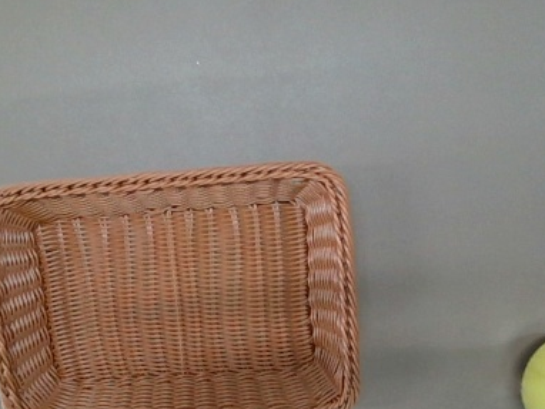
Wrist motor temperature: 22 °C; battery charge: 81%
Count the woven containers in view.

One

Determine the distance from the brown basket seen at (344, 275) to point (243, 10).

10.7 in

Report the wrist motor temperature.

The wrist motor temperature is 22 °C.

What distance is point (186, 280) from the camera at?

21.7 in

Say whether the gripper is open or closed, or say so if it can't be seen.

The gripper isn't visible

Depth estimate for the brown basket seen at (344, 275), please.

19.6 in

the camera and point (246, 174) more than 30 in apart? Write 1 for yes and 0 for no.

0

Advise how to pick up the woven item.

Grip it gently by the rim

